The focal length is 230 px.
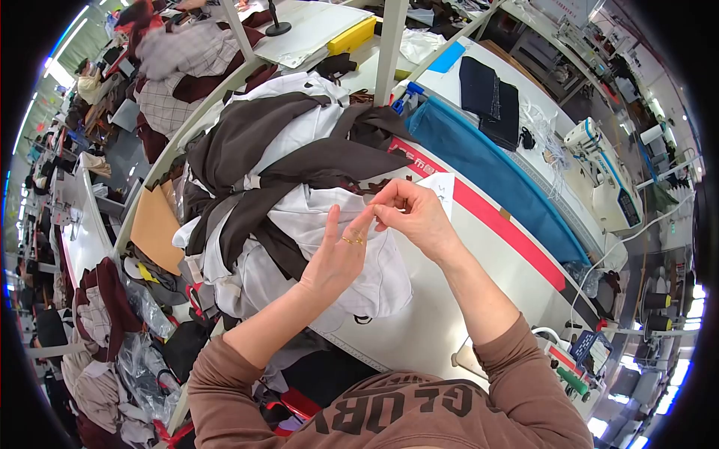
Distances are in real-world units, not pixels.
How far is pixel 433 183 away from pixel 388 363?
45.3cm

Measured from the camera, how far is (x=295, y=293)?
0.280 m

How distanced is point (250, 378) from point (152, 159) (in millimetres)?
1184

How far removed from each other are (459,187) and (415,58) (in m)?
0.664

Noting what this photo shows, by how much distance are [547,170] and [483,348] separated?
69.9 cm

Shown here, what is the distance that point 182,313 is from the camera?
0.582 m

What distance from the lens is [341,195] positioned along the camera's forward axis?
1.215ft

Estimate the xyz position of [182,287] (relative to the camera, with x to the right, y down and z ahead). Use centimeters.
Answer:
(-59.2, 18.4, 59.6)

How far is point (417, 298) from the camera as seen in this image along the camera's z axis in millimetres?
512

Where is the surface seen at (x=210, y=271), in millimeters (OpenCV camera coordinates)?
(-273, 71, 361)

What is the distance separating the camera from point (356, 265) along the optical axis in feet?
1.024

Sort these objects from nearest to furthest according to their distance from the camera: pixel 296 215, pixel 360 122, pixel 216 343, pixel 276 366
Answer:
1. pixel 216 343
2. pixel 296 215
3. pixel 360 122
4. pixel 276 366

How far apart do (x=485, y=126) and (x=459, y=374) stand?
0.709m

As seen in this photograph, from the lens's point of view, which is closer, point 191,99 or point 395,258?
point 395,258

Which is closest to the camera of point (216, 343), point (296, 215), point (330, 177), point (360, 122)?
point (216, 343)

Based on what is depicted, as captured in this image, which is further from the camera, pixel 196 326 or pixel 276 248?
pixel 196 326

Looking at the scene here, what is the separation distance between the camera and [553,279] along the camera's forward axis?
0.514m

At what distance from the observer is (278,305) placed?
266 mm

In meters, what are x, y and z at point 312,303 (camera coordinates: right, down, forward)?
(-0.059, 0.091, 0.284)

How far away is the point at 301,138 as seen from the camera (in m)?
0.395

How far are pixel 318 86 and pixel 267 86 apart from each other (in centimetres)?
18.1

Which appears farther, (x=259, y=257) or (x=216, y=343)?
(x=259, y=257)

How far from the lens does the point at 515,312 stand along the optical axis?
242mm
